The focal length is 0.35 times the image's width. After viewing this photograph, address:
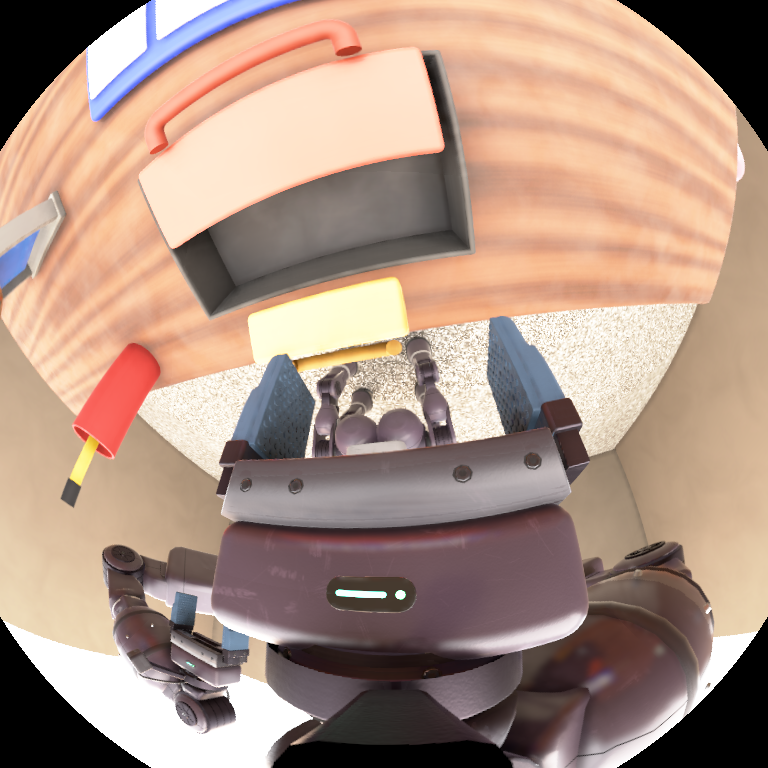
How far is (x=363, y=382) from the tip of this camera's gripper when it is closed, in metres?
1.281

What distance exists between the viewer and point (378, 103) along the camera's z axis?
77 mm

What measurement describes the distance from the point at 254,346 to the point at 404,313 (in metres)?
0.096

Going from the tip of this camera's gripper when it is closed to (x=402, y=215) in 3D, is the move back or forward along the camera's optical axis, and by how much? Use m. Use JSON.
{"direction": "forward", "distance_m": 0.042}

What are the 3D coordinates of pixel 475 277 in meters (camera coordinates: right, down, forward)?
(0.079, -0.092, 0.213)

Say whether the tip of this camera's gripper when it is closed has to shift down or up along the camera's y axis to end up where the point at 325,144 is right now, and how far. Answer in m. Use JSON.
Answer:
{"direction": "up", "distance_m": 0.106}

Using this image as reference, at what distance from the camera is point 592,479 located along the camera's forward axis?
2.038 m

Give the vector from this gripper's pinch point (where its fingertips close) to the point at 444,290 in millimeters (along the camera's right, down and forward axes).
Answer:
(49, -72, 92)

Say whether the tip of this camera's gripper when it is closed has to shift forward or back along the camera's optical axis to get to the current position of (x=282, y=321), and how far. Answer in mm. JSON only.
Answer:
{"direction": "forward", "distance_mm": 22}

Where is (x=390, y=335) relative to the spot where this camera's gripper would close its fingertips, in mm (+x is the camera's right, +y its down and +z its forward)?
(0, -17, 16)

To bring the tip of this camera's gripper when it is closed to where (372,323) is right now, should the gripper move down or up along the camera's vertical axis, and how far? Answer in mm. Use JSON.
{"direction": "up", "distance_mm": 23}

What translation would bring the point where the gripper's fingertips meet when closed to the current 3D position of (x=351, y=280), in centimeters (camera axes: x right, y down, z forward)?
(-3.1, -7.8, 8.6)

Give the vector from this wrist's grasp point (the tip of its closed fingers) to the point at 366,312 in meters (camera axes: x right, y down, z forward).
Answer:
(-0.013, -0.030, 0.014)

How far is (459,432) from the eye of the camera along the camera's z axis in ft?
5.753

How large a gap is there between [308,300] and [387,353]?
0.207 ft

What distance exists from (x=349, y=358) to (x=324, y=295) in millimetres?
51

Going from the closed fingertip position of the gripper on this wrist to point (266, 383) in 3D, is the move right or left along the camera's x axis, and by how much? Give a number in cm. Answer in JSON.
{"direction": "left", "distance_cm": 5.5}

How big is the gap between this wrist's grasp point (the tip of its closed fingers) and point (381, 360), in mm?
1171

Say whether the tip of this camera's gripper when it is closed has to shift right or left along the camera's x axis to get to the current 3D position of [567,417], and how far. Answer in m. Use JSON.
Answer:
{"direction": "right", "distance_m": 0.051}

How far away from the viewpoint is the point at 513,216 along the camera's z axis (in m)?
0.169
